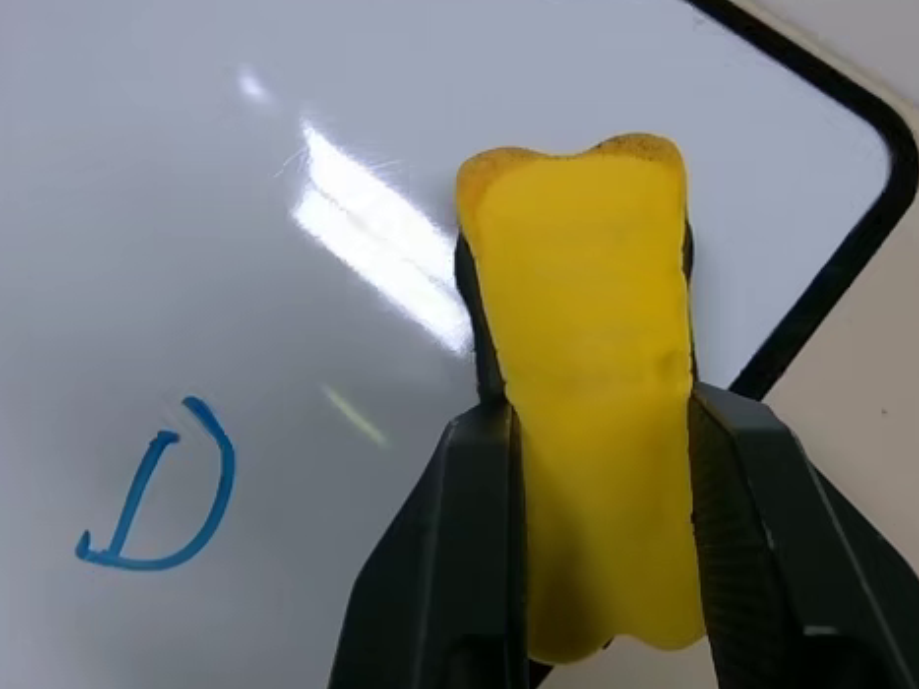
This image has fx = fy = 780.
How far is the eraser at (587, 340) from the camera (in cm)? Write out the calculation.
Real span ~ 6.2 cm
Edges: (567, 156), (621, 635)
Span in pixels = sqrt((621 - 567)**2 + (635 - 156)**2) = 482 px
Depth = focal length * real span / span in pixels = 780 * 6.2 / 482 = 10.0 cm
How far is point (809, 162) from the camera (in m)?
0.13
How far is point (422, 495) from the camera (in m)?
0.08
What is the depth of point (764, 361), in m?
0.12
